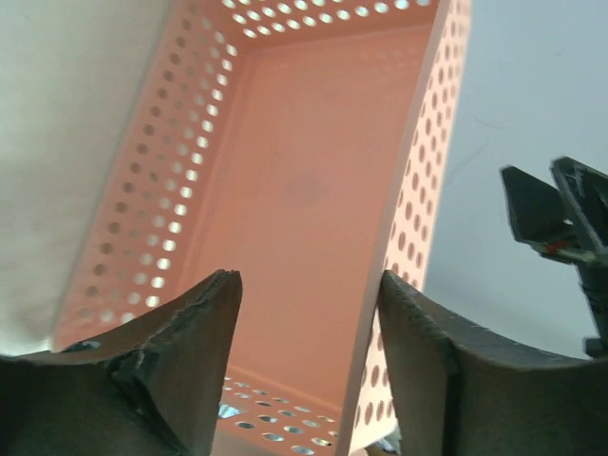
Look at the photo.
Operator: how far away is the surface at column 549, row 23 from the camera in this shot
Robot: approximately 57.1 centimeters
Operator: From this vantage point, how far off is the surface at column 187, row 317?
Robot: approximately 9.2 centimeters
Operator: What's the 3D distance the surface at column 153, row 244 to the surface at column 272, row 172?
Robot: approximately 9.6 centimeters
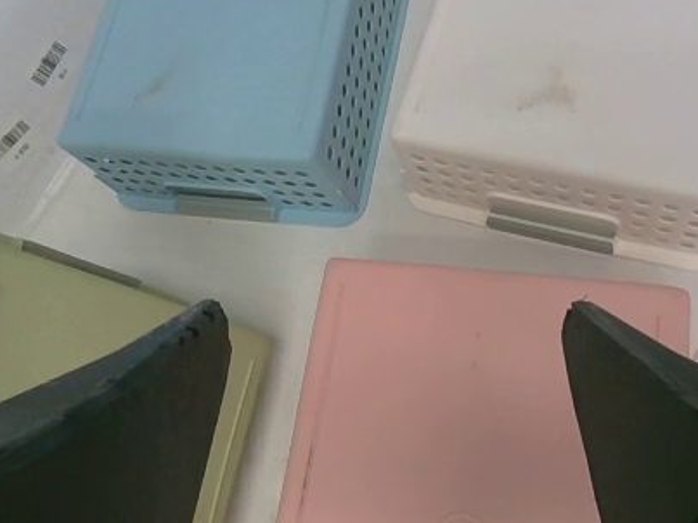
Operator: how far away is the surface at column 350, row 333 from the camera in this shot
Robot: approximately 36.1 centimeters
Operator: From this vantage point, how far off is the surface at column 494, row 231?
Robot: approximately 43.7 centimeters
Operator: What's the 3D distance the surface at column 494, row 231 to the surface at column 350, row 333?
Robot: approximately 13.5 centimeters
